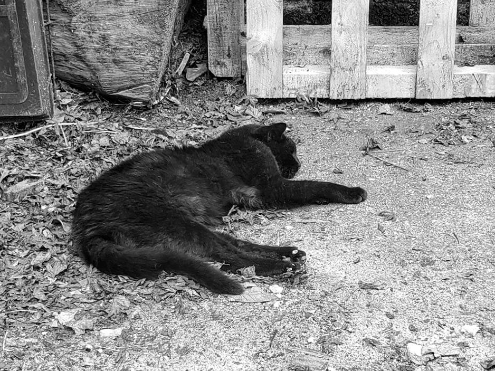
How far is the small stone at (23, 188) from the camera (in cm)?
415.6
